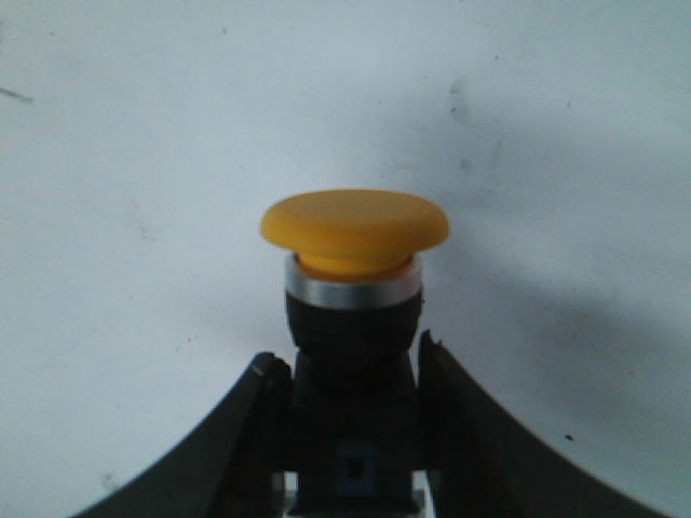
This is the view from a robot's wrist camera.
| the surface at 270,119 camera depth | 8.0 in. |
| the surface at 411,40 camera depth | 7.5 in. |
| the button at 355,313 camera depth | 4.1 in. |
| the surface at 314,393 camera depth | 4.2 in. |
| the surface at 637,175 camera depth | 7.3 in. |
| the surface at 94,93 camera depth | 8.4 in. |
